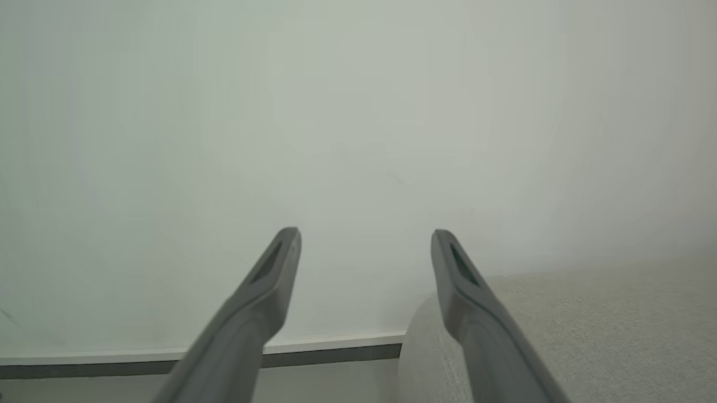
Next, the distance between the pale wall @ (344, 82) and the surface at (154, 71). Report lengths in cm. about 32.6 cm
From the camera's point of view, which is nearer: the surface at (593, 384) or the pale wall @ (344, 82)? the surface at (593, 384)
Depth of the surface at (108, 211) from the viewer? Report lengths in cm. about 66.4 cm
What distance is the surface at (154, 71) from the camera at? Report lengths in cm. about 59.3 cm
